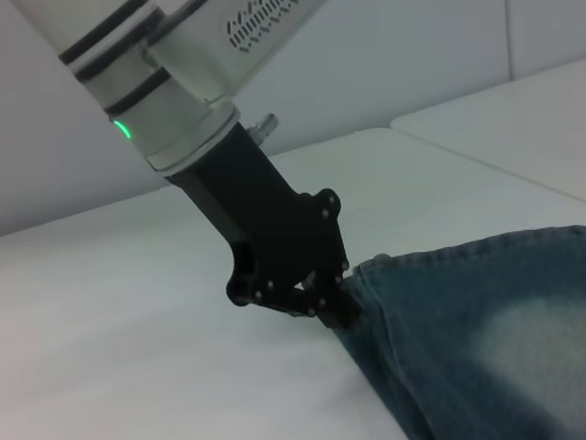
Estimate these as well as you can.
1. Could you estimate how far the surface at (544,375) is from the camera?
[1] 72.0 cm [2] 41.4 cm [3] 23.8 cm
[2]
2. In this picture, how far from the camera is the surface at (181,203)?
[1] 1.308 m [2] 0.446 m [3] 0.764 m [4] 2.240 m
[3]
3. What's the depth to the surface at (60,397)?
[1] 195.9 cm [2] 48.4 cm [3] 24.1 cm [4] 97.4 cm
[2]
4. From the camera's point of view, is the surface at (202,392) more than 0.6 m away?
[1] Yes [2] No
[2]
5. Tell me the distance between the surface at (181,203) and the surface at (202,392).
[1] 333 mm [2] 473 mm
[1]
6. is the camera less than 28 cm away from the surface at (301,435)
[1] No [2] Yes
[1]
